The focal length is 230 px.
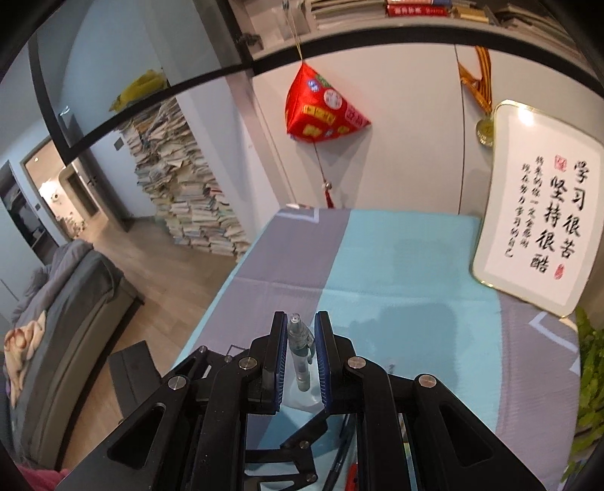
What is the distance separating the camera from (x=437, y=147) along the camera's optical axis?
0.43 metres

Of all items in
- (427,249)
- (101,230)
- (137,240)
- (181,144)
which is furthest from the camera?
(101,230)

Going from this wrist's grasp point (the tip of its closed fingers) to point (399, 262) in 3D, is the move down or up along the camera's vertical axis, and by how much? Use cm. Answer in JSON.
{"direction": "up", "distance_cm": 3.0}

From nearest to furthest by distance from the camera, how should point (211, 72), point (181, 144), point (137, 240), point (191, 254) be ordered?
point (211, 72) < point (181, 144) < point (191, 254) < point (137, 240)

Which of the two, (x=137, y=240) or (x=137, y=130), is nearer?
(x=137, y=130)

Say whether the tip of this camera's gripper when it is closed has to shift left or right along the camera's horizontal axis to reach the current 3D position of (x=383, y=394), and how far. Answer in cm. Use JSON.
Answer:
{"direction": "right", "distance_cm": 2.5}

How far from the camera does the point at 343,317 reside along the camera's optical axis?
287 millimetres

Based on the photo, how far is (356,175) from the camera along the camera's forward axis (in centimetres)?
59.7

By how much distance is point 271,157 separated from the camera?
2.140 ft

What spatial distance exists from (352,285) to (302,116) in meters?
0.32

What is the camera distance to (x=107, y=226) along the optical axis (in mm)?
3229

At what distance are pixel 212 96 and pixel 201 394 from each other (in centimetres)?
68.4

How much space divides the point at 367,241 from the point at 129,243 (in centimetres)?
272.7

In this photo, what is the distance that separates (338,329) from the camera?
0.28m

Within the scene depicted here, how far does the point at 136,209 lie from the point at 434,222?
3153mm

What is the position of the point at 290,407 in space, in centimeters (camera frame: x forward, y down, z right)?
(22.2, 16.7, -1.1)

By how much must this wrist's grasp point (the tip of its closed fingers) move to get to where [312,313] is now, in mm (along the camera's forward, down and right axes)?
(175, 37, 16)

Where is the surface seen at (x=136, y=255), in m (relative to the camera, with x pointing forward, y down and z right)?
(1.847, -0.028, -1.585)

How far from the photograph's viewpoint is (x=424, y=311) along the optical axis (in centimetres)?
25.4

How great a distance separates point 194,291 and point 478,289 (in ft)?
4.25

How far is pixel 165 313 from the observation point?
45.70 inches

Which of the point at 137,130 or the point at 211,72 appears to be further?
the point at 137,130

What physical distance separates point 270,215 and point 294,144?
0.872ft

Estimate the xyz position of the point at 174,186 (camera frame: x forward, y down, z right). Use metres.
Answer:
(1.099, -0.394, -0.685)

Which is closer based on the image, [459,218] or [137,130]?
[459,218]

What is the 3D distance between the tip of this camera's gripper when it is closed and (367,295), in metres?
0.19

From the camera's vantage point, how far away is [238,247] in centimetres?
119.5
